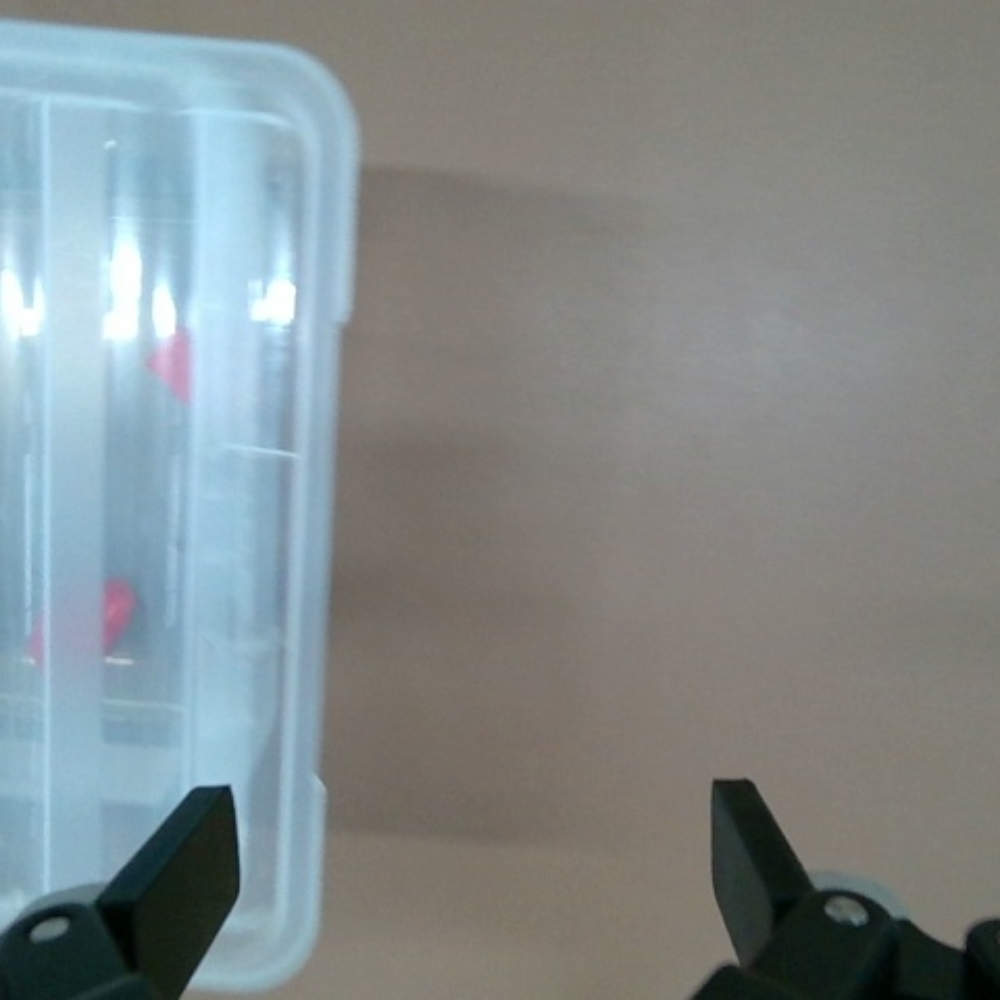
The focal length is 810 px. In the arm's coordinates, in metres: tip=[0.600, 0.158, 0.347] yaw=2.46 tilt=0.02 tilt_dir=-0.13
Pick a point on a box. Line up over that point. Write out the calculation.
Box: pixel (103, 217)
Where the gripper would land: (513, 530)
Gap right in the picture ≈ -0.180 m
Gap up in the picture ≈ 0.164 m
Picture right, in the arm's axes = (cos(yaw), sin(yaw)) = (cos(2.46), sin(2.46)) = (-0.777, 0.630)
Picture up, in the arm's axes = (-sin(yaw), cos(yaw)) = (-0.630, -0.777)
Move = gap right × picture right + gap up × picture up = -0.180 × (-0.777, 0.630) + 0.164 × (-0.630, -0.777) = (0.037, -0.241) m
Goal = tip + move = (0.600, 0.158) + (0.037, -0.241) = (0.637, -0.083) m
Length of the move = √(0.037² + (-0.241)²) = 0.244 m
Lined up before the move (within 0.02 m)? 0.244 ≥ 0.02, so no
